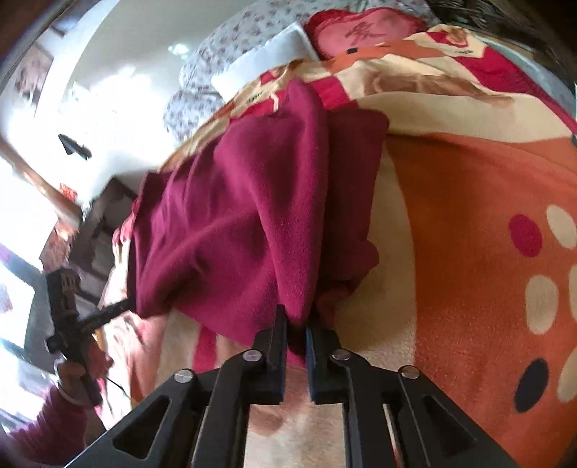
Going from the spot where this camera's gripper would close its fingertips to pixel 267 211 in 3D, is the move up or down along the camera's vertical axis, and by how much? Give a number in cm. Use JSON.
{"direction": "up", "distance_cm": 6.1}

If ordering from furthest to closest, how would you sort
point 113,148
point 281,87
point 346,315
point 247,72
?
point 113,148 > point 247,72 > point 281,87 > point 346,315

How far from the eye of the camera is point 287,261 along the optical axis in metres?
0.112

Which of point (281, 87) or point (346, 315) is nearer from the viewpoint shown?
point (346, 315)

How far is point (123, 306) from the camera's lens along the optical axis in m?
0.244

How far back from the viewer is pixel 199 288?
0.192 metres

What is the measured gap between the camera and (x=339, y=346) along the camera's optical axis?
3.27 inches

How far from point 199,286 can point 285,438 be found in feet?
0.484

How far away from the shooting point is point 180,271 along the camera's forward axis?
19.4 centimetres

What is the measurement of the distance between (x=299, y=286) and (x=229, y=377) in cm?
5.5

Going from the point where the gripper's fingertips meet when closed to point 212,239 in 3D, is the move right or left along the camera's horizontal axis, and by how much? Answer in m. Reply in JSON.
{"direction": "left", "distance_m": 0.064}

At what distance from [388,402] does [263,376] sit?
1.83 inches

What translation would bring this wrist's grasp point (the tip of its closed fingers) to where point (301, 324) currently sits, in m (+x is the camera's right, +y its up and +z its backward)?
(0.004, 0.003, 0.024)

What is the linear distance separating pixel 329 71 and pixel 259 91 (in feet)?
0.571

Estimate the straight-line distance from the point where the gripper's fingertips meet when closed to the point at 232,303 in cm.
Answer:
5.7

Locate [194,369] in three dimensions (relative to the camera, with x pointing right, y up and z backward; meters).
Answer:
(-0.091, -0.108, -0.178)

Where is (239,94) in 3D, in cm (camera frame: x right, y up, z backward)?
(-12.8, 40.9, -44.6)

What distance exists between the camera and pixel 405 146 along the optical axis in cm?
16.1

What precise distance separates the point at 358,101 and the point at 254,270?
200 millimetres

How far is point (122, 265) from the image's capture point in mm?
440

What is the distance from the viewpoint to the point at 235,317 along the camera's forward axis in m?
0.156

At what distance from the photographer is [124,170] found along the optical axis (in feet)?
4.445

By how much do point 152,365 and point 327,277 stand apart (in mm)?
260

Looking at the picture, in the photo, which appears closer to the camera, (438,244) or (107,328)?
(438,244)

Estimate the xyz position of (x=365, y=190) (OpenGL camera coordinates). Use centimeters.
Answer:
(4.7, 4.0, -12.8)

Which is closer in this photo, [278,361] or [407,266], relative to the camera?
[278,361]

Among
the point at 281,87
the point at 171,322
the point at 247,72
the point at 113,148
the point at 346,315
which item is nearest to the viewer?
the point at 346,315
